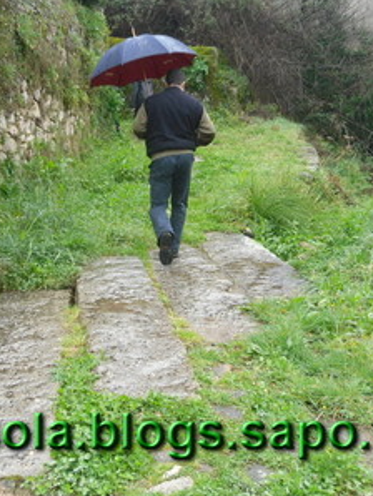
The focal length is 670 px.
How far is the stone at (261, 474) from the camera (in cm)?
276.4
